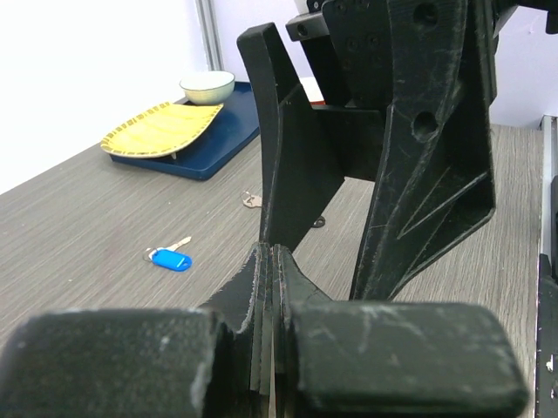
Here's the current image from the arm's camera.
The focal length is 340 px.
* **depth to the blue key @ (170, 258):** 386 mm
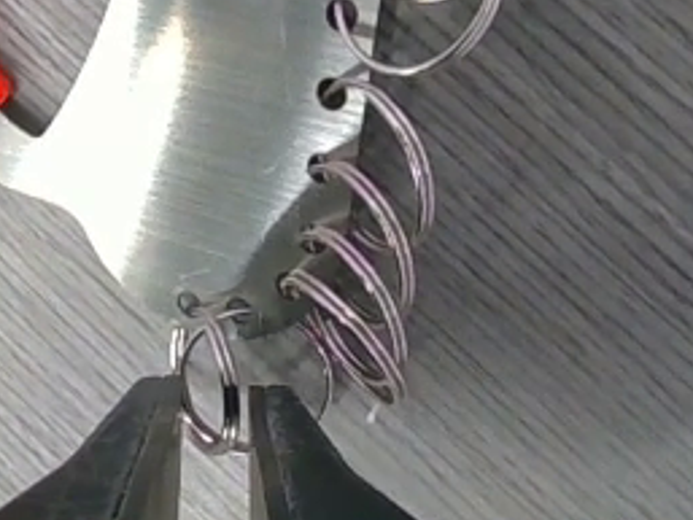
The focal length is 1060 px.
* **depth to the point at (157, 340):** 165 mm
